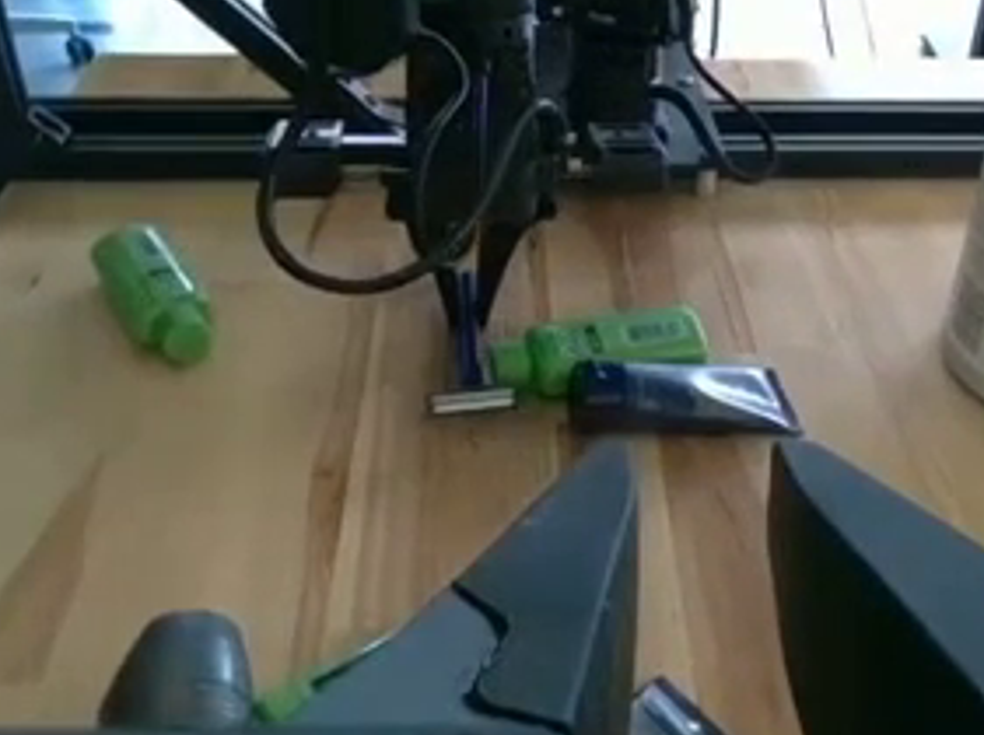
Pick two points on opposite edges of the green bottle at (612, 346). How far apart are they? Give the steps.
True size ≈ 9.7 cm
Opposite edges: (494, 376), (698, 325)
Size in pixels = √((698 - 494)² + (376 - 325)²) = 210 px
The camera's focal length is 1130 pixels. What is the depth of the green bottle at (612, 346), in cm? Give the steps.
Distance = focal length · true size / size in pixels = 1130 · 9.7 / 210 = 52.2 cm
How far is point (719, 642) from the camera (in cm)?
41.0
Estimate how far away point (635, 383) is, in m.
0.495
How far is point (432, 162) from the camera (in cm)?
45.6
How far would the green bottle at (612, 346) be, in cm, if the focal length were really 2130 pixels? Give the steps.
Distance = focal length · true size / size in pixels = 2130 · 9.7 / 210 = 98.4 cm
